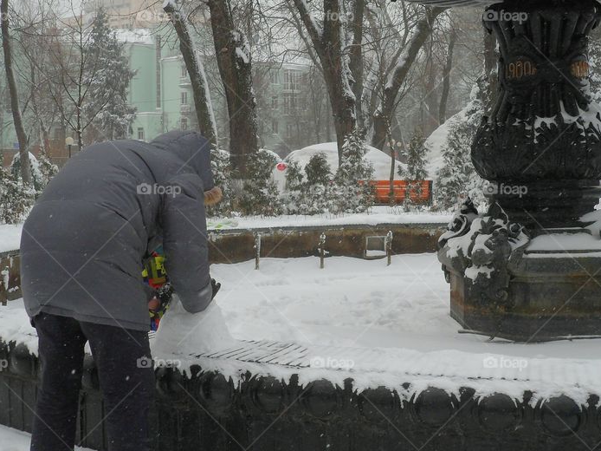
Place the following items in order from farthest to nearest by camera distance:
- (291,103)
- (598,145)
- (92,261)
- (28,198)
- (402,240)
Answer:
(291,103), (28,198), (402,240), (598,145), (92,261)

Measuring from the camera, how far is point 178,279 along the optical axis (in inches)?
128

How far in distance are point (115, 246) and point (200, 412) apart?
836mm

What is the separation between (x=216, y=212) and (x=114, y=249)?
1248cm

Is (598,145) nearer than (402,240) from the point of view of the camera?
Yes

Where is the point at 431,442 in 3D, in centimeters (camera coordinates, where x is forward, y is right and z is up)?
(303, 50, -82)

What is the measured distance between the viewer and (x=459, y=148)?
765 inches

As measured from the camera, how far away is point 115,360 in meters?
3.06

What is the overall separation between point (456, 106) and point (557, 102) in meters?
57.7

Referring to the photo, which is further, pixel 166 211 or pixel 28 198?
pixel 28 198

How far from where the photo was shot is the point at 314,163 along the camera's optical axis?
56.1 feet

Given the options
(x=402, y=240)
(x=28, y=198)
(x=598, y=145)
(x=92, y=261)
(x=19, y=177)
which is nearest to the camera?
(x=92, y=261)

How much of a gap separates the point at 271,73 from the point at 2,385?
54088 mm

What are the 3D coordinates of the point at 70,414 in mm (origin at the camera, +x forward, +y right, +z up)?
(3238, -922, -755)

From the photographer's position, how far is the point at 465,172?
62.6 ft

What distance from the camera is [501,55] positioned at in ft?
18.6

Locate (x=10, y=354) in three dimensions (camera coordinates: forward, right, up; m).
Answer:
(3.76, -1.34, -0.60)

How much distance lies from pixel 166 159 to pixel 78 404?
3.69 ft

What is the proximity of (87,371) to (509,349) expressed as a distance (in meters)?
2.71

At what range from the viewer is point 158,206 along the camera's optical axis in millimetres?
3214

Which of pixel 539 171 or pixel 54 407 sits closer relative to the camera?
pixel 54 407

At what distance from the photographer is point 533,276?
5221 mm

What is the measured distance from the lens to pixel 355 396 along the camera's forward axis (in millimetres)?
3048
